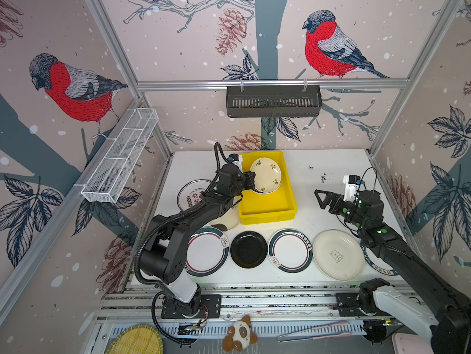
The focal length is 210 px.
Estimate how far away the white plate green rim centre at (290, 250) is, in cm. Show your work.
Endpoints: (280, 270), (300, 230)
Physical size ≈ 18.1 cm
Size in the image = √((300 - 280)² + (270 - 230)²) = 45 px
Distance from the camera = focal length × physical size / size in the image = 210 × 18.1 / 45 = 84.5 cm
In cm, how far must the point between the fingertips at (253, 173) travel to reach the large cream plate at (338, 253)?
47.4
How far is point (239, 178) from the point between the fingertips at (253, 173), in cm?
11.8
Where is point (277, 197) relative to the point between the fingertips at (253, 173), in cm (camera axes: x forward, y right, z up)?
12.3, 11.1, -11.6
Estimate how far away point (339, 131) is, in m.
1.205
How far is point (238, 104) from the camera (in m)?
0.970
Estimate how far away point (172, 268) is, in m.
0.460
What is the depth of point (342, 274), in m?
0.811
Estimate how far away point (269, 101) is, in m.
1.091
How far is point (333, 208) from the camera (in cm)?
71.1
